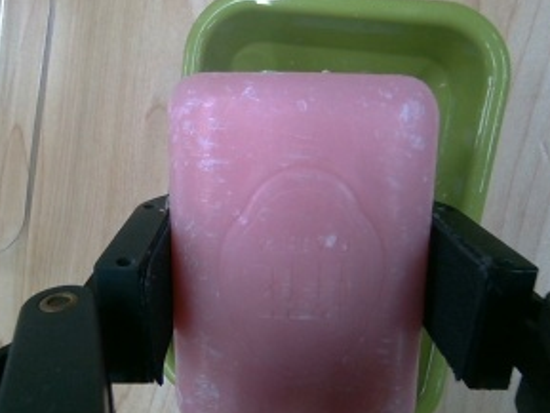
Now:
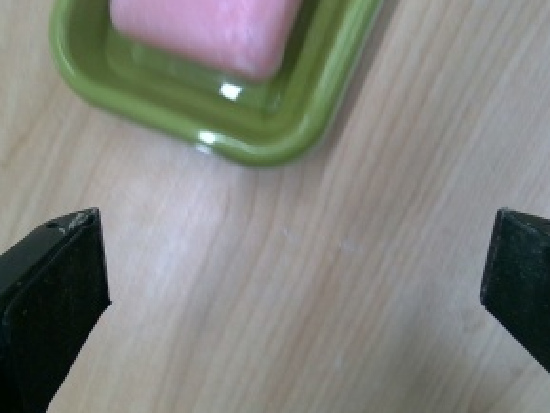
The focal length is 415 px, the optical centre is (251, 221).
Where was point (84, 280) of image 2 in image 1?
on the gripper
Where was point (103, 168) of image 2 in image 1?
out of view
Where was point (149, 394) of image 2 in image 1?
out of view
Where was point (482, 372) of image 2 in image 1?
out of view
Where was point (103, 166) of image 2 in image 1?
hidden
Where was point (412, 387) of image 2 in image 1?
out of view
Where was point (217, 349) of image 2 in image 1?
out of view
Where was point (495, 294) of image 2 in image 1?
on the gripper
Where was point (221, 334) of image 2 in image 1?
out of view
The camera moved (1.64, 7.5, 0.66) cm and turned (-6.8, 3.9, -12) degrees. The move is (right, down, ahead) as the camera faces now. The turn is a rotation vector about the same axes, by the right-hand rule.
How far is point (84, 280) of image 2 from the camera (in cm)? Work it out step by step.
In image 1: it moves with the camera, so can't triangulate
Depth by eye: about 8.4 cm
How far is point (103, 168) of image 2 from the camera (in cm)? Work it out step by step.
In image 1: out of view, so can't triangulate
Depth by eye: about 17.1 cm
